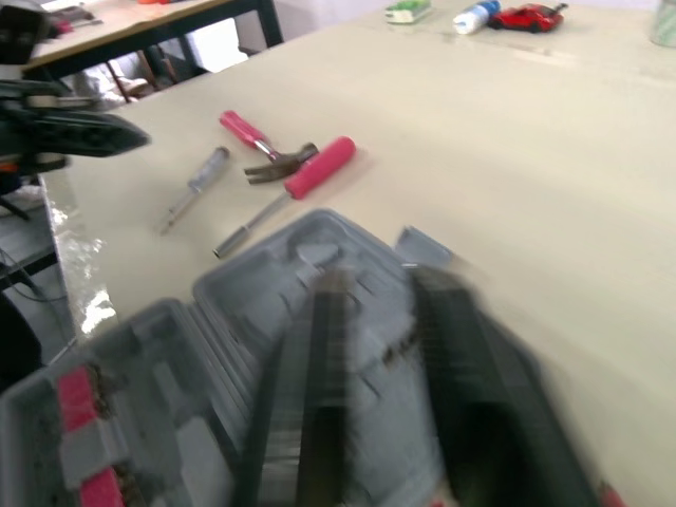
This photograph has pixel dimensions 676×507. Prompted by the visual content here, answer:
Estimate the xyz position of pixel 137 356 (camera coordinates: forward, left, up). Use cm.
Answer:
(26.9, 13.1, -6.7)

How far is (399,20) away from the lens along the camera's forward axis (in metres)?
0.722

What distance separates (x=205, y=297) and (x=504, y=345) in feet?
0.806

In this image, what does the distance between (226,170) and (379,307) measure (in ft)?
0.863

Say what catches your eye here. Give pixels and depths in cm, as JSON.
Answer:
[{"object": "small grey metal driver", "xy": [195, 185], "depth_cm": 41.8}]

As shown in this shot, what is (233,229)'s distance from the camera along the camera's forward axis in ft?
1.190

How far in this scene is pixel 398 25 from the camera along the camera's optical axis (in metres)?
0.752

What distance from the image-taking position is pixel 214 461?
0.202 meters

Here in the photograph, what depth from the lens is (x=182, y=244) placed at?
36.2 cm

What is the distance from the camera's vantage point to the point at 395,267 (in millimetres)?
277

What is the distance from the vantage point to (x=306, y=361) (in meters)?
0.065

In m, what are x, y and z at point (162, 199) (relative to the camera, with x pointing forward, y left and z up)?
(0.423, 0.180, 0.056)

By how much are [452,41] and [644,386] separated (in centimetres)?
59.0

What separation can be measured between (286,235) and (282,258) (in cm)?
1.8

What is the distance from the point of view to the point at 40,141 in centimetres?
29.0

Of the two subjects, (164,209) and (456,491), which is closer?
(456,491)

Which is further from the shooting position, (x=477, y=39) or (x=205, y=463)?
(x=477, y=39)

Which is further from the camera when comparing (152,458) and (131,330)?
(131,330)
